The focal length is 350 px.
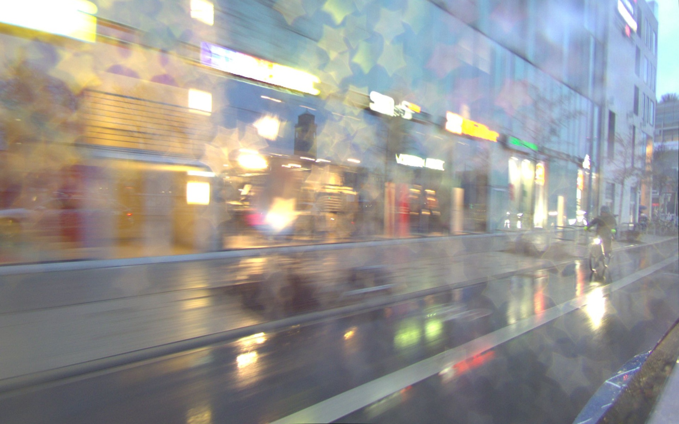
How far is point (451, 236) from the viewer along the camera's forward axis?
584 inches

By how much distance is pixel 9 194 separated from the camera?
6.25 m

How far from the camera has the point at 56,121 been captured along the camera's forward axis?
21.8 feet

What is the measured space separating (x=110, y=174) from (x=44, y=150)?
1.11 m

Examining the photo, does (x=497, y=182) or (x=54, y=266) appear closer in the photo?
(x=54, y=266)

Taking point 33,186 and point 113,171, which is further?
point 113,171

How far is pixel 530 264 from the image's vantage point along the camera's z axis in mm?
9640

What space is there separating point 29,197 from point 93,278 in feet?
5.96

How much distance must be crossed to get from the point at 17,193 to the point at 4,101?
5.33 feet

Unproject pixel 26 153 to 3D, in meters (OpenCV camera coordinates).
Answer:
(-5.59, -0.95, 6.36)

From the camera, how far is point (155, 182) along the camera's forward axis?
25.4 feet

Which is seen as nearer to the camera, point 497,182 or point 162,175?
point 162,175

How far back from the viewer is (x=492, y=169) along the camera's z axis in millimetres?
16777

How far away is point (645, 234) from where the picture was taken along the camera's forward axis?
70.3 feet

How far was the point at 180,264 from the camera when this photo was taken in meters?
7.94

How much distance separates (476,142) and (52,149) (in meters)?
15.1

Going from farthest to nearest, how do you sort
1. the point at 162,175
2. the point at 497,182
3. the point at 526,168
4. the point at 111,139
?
1. the point at 526,168
2. the point at 497,182
3. the point at 162,175
4. the point at 111,139

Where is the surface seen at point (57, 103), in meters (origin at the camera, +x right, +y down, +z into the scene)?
(-5.20, -1.88, 6.58)

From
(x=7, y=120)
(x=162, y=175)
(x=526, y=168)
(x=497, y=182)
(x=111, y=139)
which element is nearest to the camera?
(x=7, y=120)

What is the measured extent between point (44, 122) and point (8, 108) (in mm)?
577

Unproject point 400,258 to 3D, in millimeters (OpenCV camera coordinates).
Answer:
(1778, 1333, 9584)

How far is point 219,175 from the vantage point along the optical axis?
8.70 m

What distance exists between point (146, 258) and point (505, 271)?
8261mm
